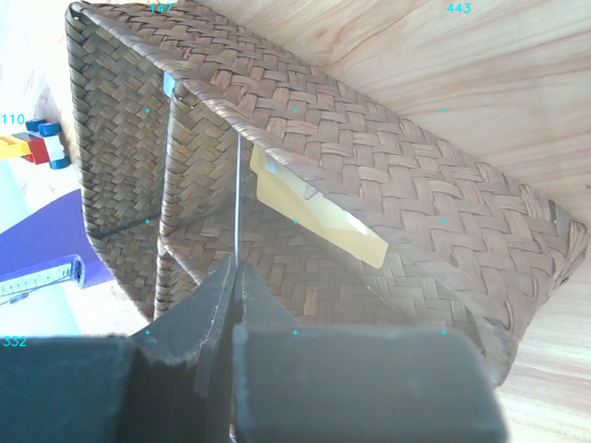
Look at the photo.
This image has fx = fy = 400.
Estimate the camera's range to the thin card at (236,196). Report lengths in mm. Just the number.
229
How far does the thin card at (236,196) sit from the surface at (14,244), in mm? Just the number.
318
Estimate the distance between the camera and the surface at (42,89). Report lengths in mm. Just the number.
506
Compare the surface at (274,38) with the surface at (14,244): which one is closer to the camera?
surface at (274,38)
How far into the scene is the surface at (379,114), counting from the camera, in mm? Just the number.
176
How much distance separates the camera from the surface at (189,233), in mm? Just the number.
219
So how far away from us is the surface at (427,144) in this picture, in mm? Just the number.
166
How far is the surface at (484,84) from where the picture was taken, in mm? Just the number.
158
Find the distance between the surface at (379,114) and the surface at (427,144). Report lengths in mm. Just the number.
25
